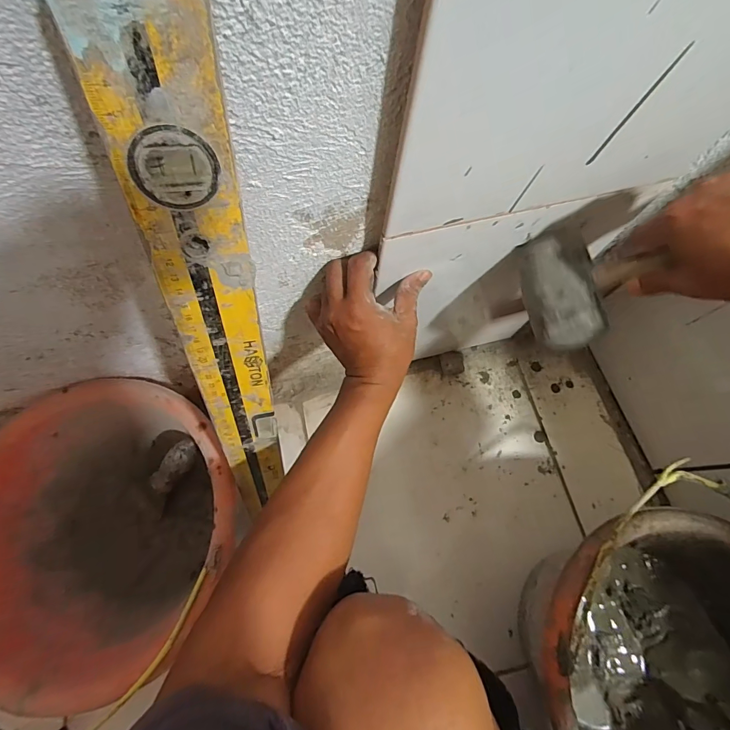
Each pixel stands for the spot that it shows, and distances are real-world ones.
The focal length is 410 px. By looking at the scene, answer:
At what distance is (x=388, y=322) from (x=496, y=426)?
0.375 meters

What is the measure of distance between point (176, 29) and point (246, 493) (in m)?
0.381

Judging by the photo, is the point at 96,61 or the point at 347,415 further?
the point at 347,415

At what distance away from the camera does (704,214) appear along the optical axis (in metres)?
0.259

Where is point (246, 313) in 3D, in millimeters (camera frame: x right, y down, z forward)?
(-70, -31, 237)

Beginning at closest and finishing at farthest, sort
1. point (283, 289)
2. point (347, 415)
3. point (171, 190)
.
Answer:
point (171, 190) → point (347, 415) → point (283, 289)

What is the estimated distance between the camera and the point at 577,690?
51.2 centimetres

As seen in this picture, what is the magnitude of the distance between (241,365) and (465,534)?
45.7cm

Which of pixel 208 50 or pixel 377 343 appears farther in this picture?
pixel 377 343

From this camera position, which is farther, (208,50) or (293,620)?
(293,620)

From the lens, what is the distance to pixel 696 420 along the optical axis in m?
0.620

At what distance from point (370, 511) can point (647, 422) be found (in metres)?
0.441

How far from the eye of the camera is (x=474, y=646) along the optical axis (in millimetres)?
564

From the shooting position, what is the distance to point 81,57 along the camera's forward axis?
126mm

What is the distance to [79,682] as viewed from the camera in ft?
1.272

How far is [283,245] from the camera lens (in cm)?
30.8

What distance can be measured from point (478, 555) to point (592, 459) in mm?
223

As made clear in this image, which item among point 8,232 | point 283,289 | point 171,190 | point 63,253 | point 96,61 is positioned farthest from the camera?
point 283,289

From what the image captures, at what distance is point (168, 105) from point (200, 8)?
34 mm

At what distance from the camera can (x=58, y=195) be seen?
0.208 meters

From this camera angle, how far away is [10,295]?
0.274m

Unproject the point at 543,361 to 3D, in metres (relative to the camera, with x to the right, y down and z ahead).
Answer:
(0.287, -0.008, 0.679)

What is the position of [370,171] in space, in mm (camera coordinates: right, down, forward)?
(3, -125, 255)
